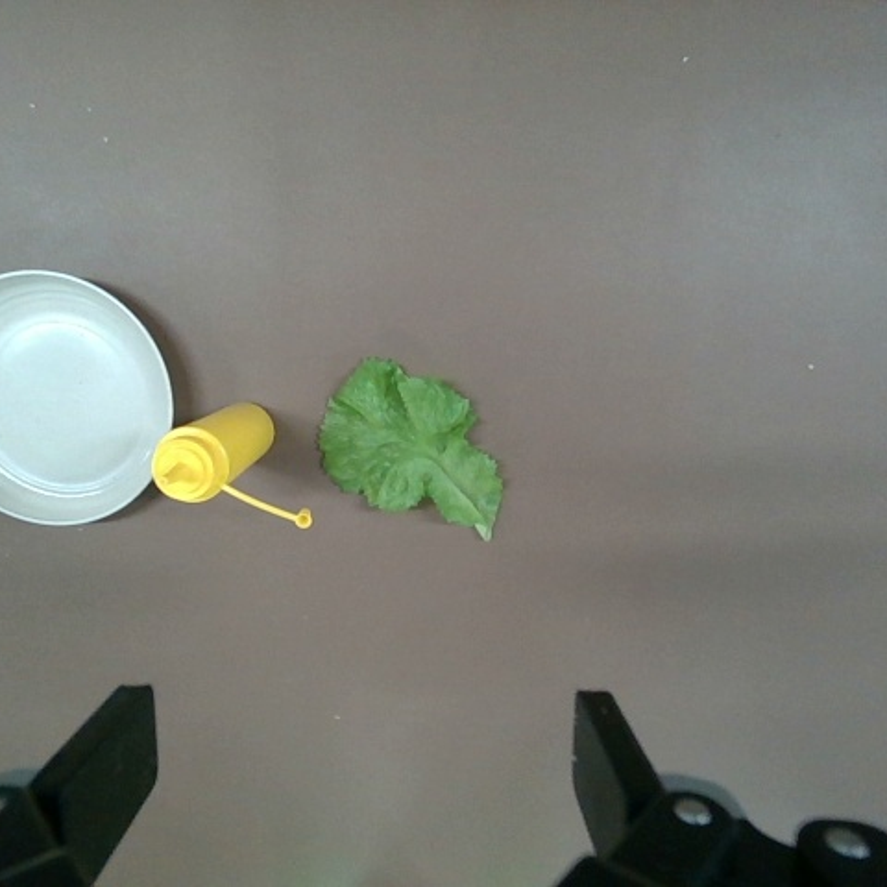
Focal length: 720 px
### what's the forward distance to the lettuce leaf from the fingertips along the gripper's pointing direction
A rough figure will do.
403mm.

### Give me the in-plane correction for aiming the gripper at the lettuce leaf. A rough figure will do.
10mm right, 12mm up.

